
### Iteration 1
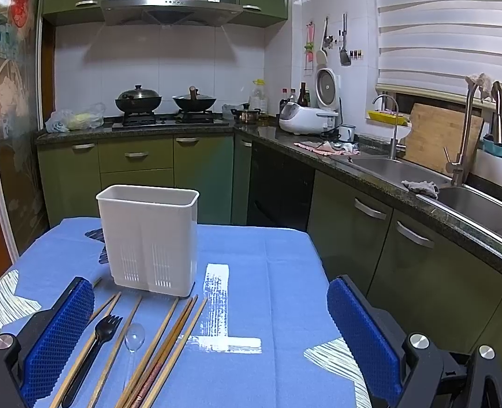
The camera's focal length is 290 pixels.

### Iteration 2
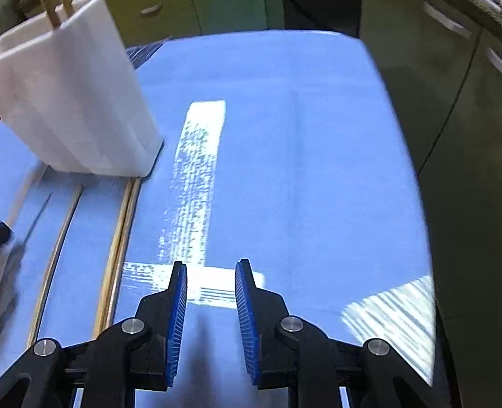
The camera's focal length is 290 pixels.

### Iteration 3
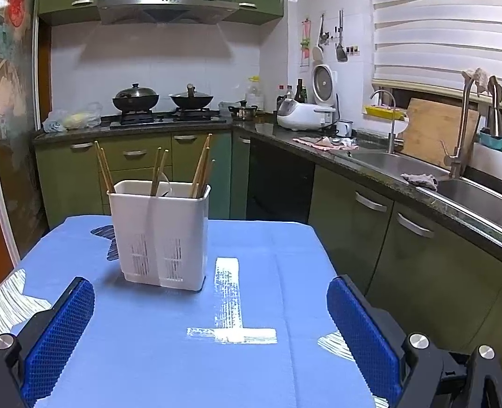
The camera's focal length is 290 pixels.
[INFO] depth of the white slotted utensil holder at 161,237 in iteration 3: 1.3 feet
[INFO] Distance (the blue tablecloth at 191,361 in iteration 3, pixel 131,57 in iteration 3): 7.2 feet
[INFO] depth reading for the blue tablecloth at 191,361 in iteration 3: 1.0 feet
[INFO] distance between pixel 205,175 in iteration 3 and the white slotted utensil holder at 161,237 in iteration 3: 0.4 feet
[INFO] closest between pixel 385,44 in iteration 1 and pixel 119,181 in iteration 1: Pixel 385,44 in iteration 1
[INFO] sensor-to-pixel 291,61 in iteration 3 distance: 6.3 feet
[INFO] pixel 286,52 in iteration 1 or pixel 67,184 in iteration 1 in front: Pixel 67,184 in iteration 1
